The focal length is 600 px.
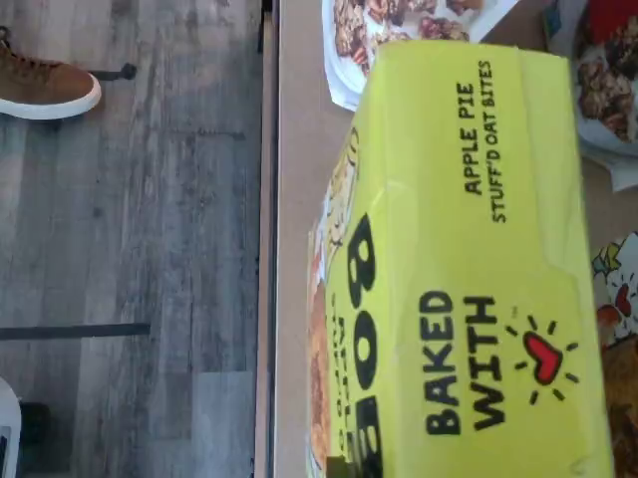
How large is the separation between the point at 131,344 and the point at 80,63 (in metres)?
0.524

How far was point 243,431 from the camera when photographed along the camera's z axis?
948 millimetres

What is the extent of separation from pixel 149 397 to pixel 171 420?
51mm

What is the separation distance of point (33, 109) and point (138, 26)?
264 millimetres

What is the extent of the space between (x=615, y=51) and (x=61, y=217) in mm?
931

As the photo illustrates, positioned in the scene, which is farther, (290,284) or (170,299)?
(170,299)

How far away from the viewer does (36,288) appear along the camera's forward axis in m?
0.969

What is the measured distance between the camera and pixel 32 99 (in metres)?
0.994

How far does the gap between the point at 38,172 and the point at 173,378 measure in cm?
42.2

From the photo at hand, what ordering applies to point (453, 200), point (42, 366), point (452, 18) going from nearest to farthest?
1. point (453, 200)
2. point (452, 18)
3. point (42, 366)

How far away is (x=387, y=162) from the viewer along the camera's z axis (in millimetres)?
117

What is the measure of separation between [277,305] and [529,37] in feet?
0.691

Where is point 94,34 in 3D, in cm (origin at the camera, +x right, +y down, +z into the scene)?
(-43.1, -39.8, 111.9)

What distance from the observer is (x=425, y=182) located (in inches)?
4.52

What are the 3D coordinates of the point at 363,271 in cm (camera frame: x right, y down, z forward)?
(0.8, 0.5, 13.3)

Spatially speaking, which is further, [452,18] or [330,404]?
[452,18]

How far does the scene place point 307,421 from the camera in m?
0.260

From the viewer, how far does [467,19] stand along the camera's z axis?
0.220m

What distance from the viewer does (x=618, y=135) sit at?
0.292 meters

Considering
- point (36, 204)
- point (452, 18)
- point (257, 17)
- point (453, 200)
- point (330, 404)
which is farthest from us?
point (257, 17)

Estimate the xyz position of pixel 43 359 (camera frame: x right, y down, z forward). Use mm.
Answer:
(-440, 171, 939)

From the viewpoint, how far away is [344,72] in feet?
0.948
